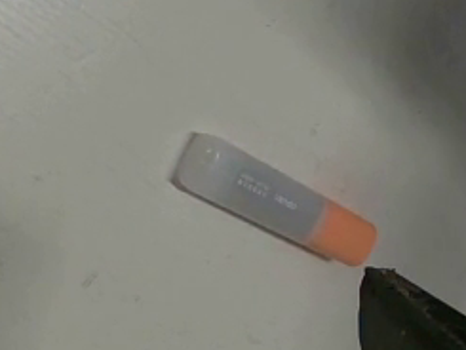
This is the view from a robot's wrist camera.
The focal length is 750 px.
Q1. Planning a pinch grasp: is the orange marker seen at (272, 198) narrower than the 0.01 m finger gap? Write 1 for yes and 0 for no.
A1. 0

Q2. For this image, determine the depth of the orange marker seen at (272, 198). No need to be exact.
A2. From where the picture was taken, the orange marker seen at (272, 198) is about 0.31 m away.

